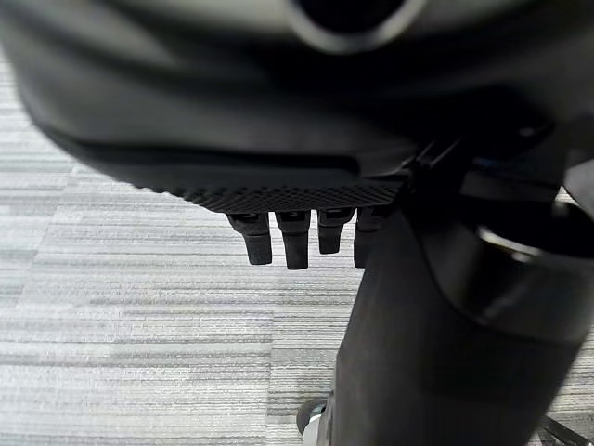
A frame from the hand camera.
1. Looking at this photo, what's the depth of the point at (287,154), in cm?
6.4 centimetres
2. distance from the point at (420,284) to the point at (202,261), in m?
0.484 metres
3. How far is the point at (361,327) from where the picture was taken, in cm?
8.8 centimetres
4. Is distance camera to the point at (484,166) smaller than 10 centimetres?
Yep
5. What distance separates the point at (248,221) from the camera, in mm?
136 millimetres
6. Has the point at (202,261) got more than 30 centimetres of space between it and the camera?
Yep
